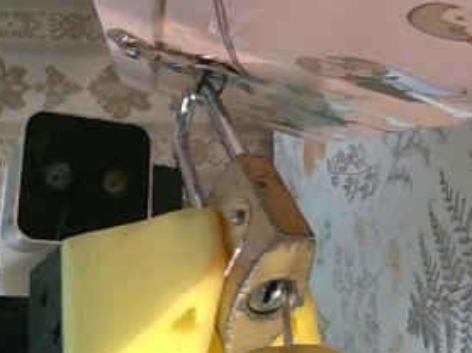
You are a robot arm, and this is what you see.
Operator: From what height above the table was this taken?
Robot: 12.6 cm.
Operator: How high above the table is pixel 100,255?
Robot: 13.5 cm.
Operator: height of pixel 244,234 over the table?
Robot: 10.9 cm.
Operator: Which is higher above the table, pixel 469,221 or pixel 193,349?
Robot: Pixel 193,349.
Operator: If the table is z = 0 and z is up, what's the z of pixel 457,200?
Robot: 0.0 cm.
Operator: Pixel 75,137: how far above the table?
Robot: 14.8 cm.
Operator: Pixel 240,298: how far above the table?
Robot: 11.0 cm.
